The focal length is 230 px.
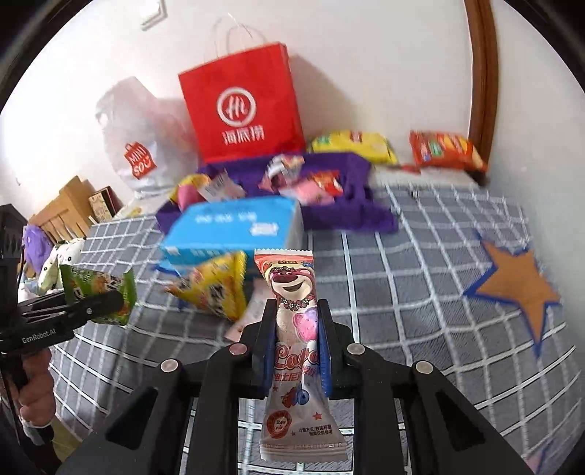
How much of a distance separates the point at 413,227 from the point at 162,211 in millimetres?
393

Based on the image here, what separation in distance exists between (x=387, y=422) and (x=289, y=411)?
5.2 centimetres

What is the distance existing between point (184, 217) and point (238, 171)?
23.6 centimetres

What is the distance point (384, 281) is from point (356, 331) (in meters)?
0.064

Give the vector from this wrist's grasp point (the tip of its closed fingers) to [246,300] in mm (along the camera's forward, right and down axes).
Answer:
(97, -53, 18)

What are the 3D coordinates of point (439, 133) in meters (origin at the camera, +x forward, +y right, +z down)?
(0.417, 0.349, -0.279)

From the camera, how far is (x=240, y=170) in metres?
0.460

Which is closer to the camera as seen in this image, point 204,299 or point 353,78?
point 204,299

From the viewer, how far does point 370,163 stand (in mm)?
404

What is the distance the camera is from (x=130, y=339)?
195 millimetres

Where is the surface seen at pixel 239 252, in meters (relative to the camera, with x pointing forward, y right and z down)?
(0.212, -0.054, 0.004)

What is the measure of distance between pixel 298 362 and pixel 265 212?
6.80 inches

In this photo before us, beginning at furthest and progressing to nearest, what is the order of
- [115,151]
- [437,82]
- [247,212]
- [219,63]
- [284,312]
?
1. [115,151]
2. [437,82]
3. [219,63]
4. [247,212]
5. [284,312]

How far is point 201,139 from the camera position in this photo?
43.4 cm

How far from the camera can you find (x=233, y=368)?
2.69 inches

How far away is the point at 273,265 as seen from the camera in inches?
5.33

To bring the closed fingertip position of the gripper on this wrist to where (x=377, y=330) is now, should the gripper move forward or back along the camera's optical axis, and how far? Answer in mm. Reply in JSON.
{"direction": "forward", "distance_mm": 56}

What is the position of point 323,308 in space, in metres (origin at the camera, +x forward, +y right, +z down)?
(0.109, 0.013, 0.030)

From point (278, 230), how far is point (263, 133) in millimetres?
296

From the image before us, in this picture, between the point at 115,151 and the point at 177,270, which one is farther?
the point at 115,151

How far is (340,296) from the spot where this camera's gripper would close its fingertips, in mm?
99

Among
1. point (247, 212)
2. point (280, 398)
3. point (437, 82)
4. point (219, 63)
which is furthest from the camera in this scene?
point (437, 82)

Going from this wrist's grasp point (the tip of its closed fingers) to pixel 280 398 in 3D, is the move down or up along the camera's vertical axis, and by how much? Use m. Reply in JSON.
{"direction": "down", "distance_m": 0.030}

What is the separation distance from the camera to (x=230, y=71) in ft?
1.047

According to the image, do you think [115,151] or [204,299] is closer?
[204,299]

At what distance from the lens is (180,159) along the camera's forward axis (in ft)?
1.486

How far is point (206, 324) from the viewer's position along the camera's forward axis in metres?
0.212
